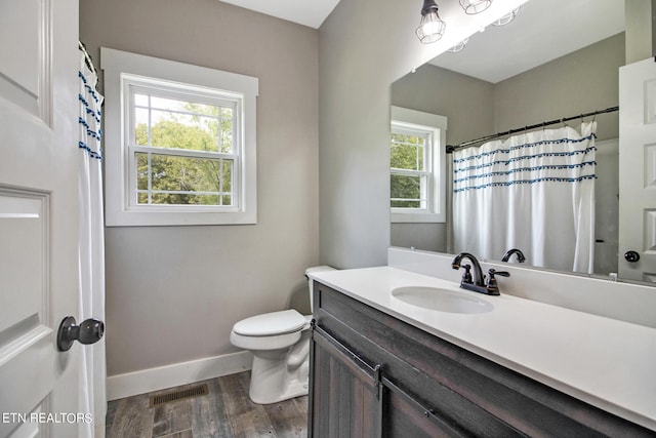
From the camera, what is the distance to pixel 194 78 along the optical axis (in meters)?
2.13

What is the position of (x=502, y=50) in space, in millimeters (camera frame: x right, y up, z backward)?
(698, 671, -1171)

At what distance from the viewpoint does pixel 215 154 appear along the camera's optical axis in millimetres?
2271

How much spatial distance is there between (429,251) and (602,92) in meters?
0.87

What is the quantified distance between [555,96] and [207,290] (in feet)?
7.45

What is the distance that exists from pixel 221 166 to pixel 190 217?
1.55 feet

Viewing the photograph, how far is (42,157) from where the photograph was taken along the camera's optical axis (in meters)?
0.56

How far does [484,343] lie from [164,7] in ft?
8.82

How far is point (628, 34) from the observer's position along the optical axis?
0.84 m

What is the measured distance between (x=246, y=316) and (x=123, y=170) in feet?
4.46

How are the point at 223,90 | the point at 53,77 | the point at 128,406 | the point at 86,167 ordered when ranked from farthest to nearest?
the point at 223,90 > the point at 128,406 > the point at 86,167 > the point at 53,77

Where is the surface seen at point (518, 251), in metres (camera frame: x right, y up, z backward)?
(0.72, -0.12, -1.11)

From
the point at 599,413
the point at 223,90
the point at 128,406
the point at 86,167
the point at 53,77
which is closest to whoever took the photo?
the point at 599,413

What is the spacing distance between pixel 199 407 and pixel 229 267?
3.01 feet

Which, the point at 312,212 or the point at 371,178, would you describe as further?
the point at 312,212

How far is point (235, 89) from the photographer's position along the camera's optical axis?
226 centimetres

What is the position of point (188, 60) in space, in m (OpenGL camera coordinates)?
(-1.01, 1.15, -2.12)

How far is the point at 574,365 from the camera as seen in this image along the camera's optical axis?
0.56 metres

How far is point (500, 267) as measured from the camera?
112cm

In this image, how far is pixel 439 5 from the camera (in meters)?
1.39

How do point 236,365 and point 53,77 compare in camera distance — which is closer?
point 53,77

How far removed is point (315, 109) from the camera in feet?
8.42
